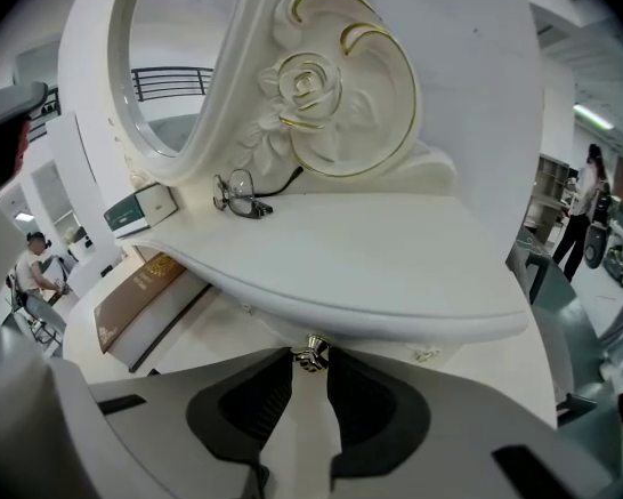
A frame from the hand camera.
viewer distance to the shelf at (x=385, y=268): 8 cm.
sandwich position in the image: No sandwich in this image.
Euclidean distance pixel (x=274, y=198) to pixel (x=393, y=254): 16 cm.
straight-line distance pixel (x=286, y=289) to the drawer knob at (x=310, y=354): 5 cm.
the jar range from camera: Not visible.
